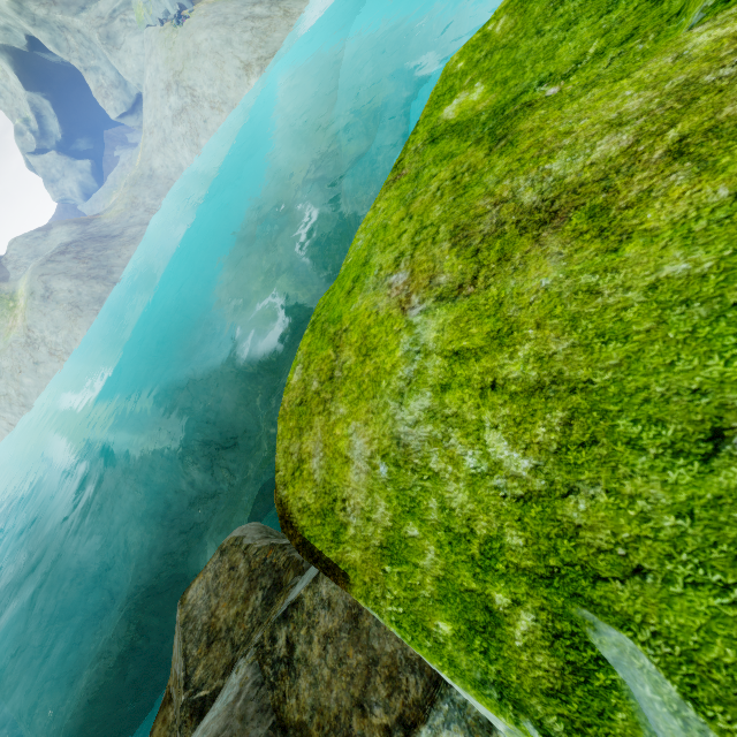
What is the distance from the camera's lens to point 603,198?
3.26 ft

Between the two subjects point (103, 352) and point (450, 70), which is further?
point (103, 352)

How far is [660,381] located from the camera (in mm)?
788

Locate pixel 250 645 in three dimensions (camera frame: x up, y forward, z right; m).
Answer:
(-2.71, 3.61, -1.16)

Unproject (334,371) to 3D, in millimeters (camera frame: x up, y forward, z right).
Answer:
(-12, 1558, -144)

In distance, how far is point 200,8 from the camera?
33.4 metres

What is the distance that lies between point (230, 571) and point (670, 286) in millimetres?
5169

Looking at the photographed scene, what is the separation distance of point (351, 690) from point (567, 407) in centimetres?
257

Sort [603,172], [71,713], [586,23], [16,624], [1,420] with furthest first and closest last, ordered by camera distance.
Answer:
1. [1,420]
2. [16,624]
3. [71,713]
4. [586,23]
5. [603,172]

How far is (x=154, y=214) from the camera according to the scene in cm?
3350

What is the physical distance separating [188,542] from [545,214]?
2446 cm

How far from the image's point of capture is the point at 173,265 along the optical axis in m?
27.0

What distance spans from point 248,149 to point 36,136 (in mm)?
41368

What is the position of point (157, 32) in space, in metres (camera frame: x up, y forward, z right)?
(31.17, 34.22, -19.62)

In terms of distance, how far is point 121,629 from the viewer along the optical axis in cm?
1706

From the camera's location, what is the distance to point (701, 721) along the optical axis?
26.8 inches

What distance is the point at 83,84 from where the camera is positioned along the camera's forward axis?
5138 cm

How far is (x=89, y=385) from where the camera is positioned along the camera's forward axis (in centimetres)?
2584

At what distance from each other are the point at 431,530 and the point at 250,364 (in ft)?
75.4

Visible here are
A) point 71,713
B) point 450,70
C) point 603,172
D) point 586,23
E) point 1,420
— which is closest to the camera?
point 603,172

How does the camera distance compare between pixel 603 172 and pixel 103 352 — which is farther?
pixel 103 352

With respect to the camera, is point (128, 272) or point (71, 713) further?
point (128, 272)

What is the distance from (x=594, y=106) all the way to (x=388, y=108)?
2004 cm
